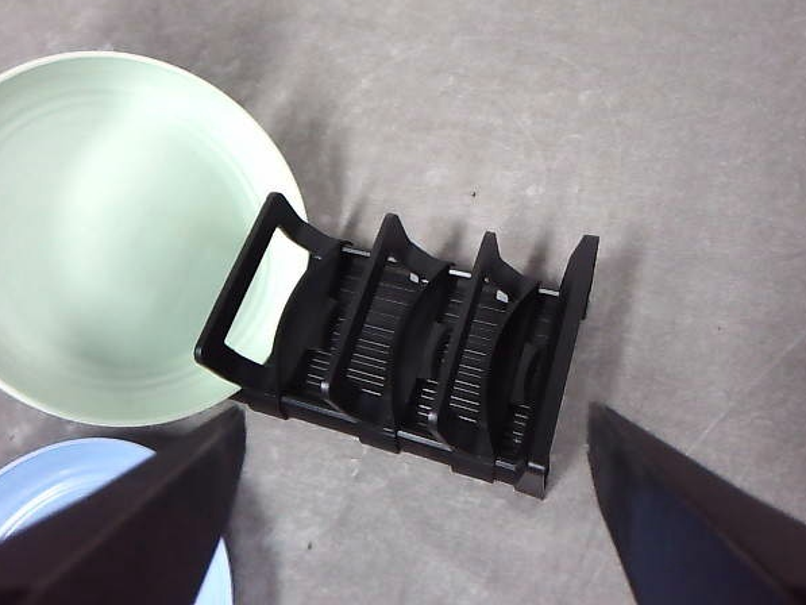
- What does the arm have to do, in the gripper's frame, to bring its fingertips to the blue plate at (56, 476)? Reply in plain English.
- 21.7 centimetres left, 17.1 centimetres down and 19.6 centimetres forward from the fingertips.
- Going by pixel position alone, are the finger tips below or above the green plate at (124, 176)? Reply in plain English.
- In the picture, the finger tips are below the green plate at (124, 176).
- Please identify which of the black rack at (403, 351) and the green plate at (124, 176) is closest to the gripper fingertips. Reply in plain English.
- Pretty sure it's the black rack.
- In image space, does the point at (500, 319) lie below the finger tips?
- No.
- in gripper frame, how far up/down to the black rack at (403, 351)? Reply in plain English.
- For the arm to point straight at the black rack at (403, 351), its up/down shift in the gripper's frame is 9.0 centimetres down.
